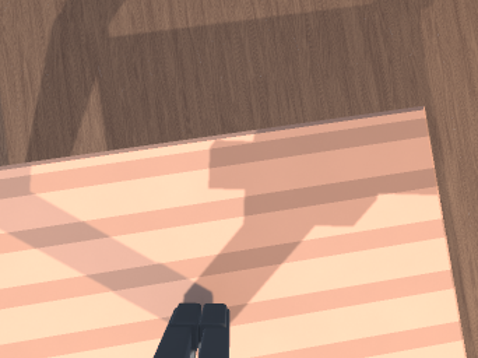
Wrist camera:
* **Wrist-cam up/down from the tool axis toward pixel x=338, y=148:** up
* **offset from gripper axis to pixel x=365, y=162:** 7 centimetres to the right, 6 centimetres up
* **sensor-to-pixel x=365, y=162 distance:** 16 centimetres
